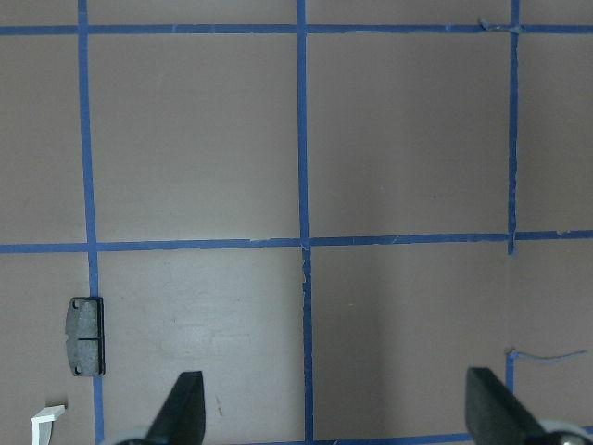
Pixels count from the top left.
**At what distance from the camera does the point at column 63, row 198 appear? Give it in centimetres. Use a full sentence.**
Seen from the camera, the point at column 63, row 198 lies at a depth of 47.8 centimetres.

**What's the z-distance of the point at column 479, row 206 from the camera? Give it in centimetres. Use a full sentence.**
The camera's distance to the point at column 479, row 206 comes out to 50.0 centimetres.

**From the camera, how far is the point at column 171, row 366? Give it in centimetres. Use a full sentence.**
The camera sees the point at column 171, row 366 at a depth of 49.4 centimetres.

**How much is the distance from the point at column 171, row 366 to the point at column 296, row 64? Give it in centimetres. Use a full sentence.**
The straight-line distance between the point at column 171, row 366 and the point at column 296, row 64 is 37.2 centimetres.

